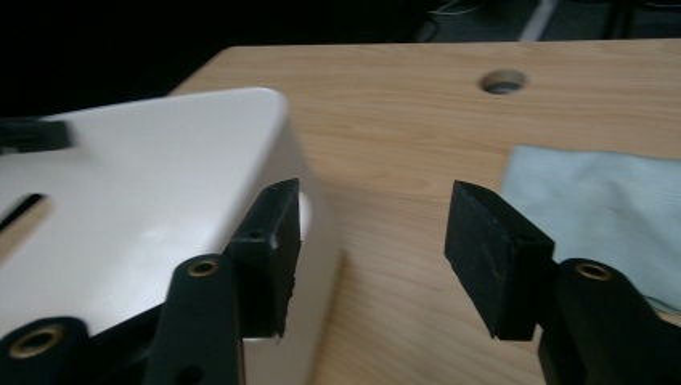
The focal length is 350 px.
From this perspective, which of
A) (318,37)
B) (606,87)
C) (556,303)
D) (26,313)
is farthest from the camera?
(318,37)

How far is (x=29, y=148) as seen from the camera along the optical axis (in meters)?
0.271

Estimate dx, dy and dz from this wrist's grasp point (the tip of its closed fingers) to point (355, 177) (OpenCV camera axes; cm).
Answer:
(0.7, -2.1, 23.9)

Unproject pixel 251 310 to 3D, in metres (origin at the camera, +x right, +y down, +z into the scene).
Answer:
(-0.019, 0.026, 0.075)

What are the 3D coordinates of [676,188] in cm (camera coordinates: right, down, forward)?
(23.1, -0.2, 23.8)

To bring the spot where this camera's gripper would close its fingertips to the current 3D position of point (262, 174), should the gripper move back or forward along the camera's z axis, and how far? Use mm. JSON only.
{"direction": "forward", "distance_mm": 62}

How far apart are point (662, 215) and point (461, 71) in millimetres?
259

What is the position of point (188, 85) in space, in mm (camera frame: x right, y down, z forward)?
(-281, -198, 646)

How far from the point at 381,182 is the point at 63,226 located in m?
0.292

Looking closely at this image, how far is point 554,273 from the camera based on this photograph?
6.7 cm

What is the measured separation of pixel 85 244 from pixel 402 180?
30.3 centimetres

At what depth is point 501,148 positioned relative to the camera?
321 mm

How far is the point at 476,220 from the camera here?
0.085m

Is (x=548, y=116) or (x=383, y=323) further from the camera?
(x=548, y=116)

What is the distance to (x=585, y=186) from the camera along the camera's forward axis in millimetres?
258

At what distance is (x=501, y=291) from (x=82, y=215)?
1.213 ft

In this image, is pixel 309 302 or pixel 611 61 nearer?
pixel 309 302

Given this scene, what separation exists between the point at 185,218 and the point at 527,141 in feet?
1.098

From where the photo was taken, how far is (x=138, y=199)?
13.38 inches

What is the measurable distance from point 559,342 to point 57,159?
1.215ft

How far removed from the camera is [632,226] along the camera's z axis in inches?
9.02

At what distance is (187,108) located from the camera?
24.6 cm

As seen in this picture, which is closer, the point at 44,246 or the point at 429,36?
the point at 44,246

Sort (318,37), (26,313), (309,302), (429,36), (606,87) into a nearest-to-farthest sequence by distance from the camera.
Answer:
(309,302) < (26,313) < (606,87) < (318,37) < (429,36)

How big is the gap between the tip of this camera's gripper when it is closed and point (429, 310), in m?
0.159

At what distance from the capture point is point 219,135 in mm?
256

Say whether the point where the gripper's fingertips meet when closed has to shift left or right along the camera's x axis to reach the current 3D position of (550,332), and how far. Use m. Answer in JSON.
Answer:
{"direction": "right", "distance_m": 0.031}
